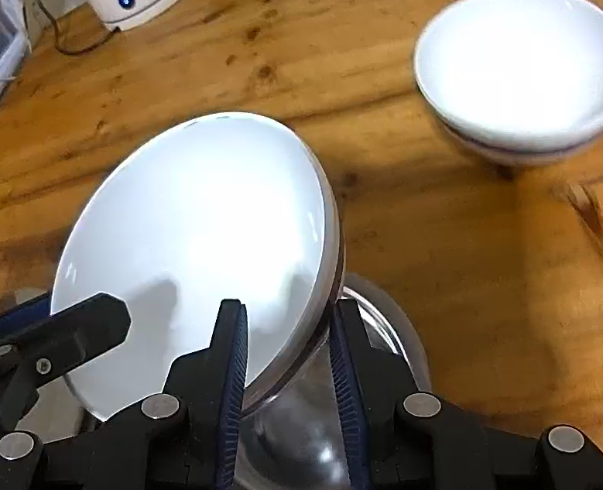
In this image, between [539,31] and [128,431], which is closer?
[128,431]

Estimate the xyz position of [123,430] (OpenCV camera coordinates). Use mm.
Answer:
(-30, 33, 74)

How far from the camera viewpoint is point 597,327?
18.4 cm

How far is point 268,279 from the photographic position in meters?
0.161

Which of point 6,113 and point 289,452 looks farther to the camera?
point 6,113

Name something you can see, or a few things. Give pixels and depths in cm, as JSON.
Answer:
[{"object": "steel bowl", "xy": [322, 478], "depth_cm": 19.7}, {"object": "held bowl", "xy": [198, 238], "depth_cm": 17.7}]

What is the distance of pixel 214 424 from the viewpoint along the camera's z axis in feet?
0.262

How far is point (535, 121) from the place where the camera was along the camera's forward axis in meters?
0.228

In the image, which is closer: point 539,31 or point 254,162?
point 254,162

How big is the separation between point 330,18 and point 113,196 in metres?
0.274

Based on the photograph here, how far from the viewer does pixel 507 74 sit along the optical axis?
0.234 metres

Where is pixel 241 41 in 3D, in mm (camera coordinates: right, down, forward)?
(-53, -181, 395)

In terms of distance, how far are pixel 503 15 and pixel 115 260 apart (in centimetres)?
23.1

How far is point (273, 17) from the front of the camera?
398 mm

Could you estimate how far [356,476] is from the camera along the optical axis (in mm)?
79

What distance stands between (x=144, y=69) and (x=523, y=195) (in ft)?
1.236

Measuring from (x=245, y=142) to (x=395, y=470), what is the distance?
12.0 centimetres

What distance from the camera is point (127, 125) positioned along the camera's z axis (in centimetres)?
39.4
